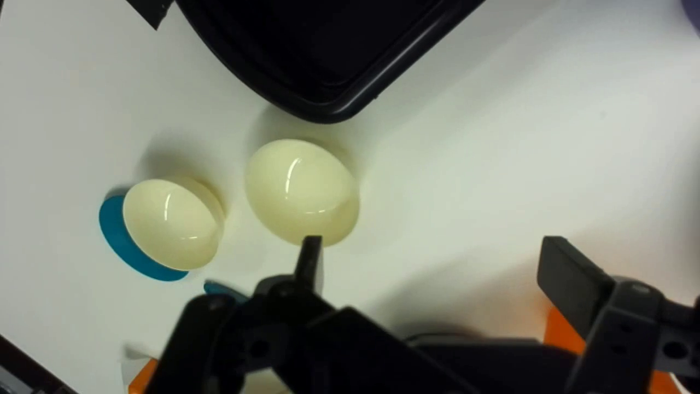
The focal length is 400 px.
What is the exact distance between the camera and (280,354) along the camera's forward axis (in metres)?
0.118

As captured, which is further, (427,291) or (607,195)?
(427,291)

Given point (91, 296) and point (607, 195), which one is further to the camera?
point (91, 296)

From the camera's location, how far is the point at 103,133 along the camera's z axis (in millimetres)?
336

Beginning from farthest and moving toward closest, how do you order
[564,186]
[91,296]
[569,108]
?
[91,296] → [564,186] → [569,108]

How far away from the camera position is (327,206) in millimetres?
303

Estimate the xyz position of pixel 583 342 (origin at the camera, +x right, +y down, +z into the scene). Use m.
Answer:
(0.140, 0.087, 0.242)

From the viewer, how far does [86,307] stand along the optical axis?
0.494m

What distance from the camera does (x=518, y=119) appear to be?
234mm

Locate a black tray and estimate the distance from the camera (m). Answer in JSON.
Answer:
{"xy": [327, 103], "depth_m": 0.235}

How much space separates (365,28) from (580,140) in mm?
140

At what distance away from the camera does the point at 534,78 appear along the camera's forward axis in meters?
0.221

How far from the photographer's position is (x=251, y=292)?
1.266 ft

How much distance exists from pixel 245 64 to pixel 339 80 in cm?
5.8

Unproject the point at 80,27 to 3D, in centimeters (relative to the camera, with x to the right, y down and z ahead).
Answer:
(-19.5, -12.3, 28.9)

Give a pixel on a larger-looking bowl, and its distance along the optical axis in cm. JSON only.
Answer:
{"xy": [301, 191], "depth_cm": 30.4}

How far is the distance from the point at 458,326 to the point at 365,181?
0.149m

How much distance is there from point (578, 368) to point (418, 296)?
10.02 inches

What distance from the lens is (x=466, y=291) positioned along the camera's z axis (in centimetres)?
31.0
